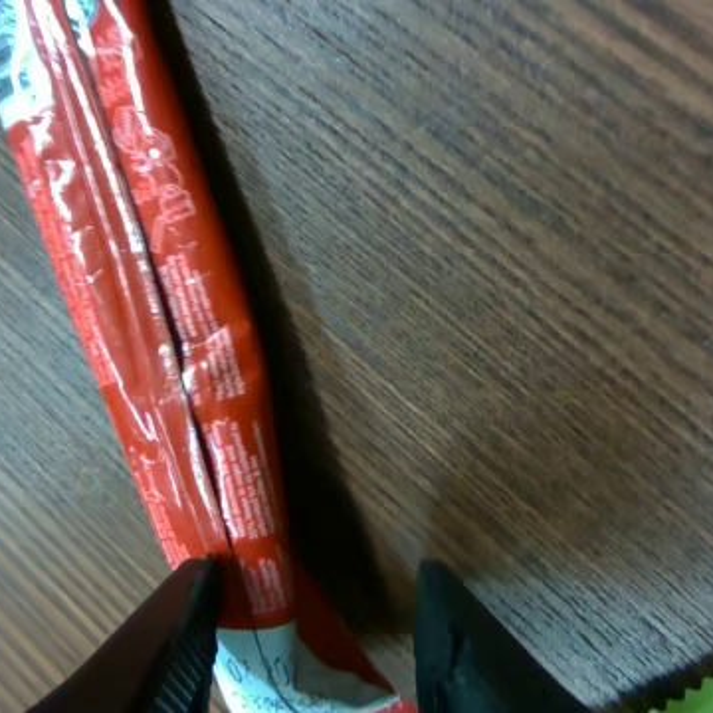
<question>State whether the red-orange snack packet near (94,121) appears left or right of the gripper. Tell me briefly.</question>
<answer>Left, no doubt.</answer>
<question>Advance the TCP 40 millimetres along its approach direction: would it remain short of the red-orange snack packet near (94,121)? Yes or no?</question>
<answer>No.</answer>
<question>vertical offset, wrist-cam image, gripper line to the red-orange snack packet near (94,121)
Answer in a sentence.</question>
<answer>Shift 64 millimetres up to line up.</answer>
